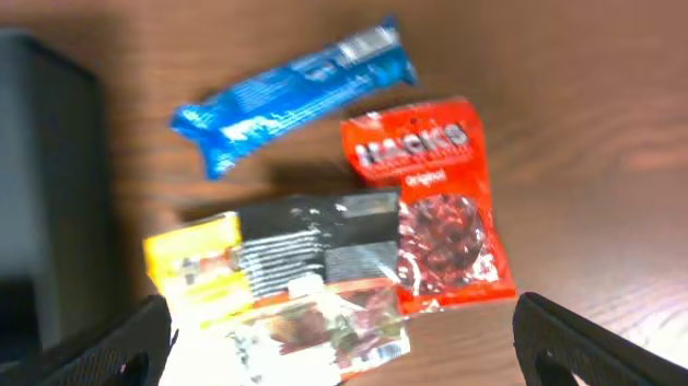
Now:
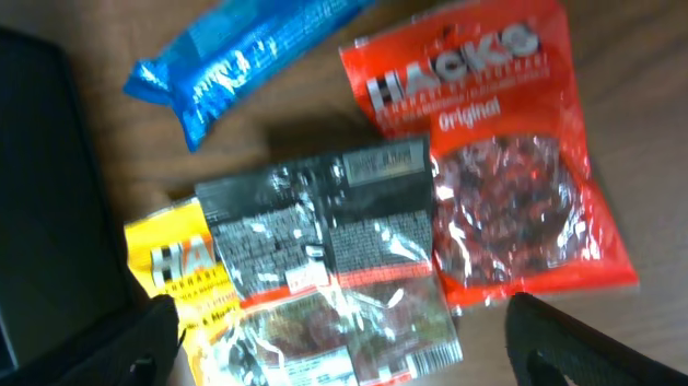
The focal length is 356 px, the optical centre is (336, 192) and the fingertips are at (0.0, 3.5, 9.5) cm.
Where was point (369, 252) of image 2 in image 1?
[353, 268]
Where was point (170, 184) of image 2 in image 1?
[181, 204]
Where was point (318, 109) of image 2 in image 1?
[316, 160]
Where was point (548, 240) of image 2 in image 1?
[468, 265]
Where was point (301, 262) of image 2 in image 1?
[303, 274]
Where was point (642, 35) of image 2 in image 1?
[520, 142]
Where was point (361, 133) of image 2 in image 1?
[344, 180]
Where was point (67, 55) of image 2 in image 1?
[100, 84]
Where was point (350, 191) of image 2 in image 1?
[346, 223]
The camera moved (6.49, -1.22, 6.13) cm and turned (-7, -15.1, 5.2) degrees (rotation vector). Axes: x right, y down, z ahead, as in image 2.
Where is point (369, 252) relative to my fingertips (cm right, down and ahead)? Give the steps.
Same point in image 1: (353, 268)
Lens distortion: small
Corrected for the turn = (353, 268) rotated by (7, 15.1, -5.2) degrees = (454, 220)
Parallax in x = 454 - 369 = 85 px
Pixels from centre = 454 - 336 = 118 px
Depth = (focal length * move right - pixels from centre * move ahead) / parallax = (356 * 6.49 - 118 * 6.13) / 85 = (2310.44 - 723.34) / 85 = 1587.1 / 85 = 18.7 cm
Right of the camera = (x - centre x) * depth / focal length = (369 - 336) * 18.7 / 356 = 1.7 cm
Down from the camera = (y - centre y) * depth / focal length = (252 - 192) * 18.7 / 356 = 3.2 cm
Offset = (right, down, depth) - fingertips = (1.7, 3.2, 18.7) - (0.0, 3.5, 9.5) = (1.7, -0.3, 9.2) cm
Is that point where the fingertips would close? no
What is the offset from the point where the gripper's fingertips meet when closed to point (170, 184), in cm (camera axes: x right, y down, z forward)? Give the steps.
Same point in image 1: (181, 204)
Lens distortion: small
Corrected for the turn = (181, 204) rotated by (7, 15.1, -5.2) degrees = (283, 170)
Parallax in x = 283 - 170 = 113 px
Pixels from centre = 283 - 336 = -53 px
Depth = (focal length * move right - pixels from centre * move ahead) / parallax = (356 * 6.49 - (-53) * 6.13) / 113 = (2310.44 - (-324.89)) / 113 = 2635.33 / 113 = 23.3 cm
Right of the camera = (x - centre x) * depth / focal length = (170 - 336) * 23.3 / 356 = -10.9 cm
Down from the camera = (y - centre y) * depth / focal length = (184 - 192) * 23.3 / 356 = -0.5 cm
Offset = (right, down, depth) - fingertips = (-10.9, -0.5, 23.3) - (0.0, 3.5, 9.5) = (-10.9, -4.0, 13.8) cm
Is that point where the fingertips would close? no
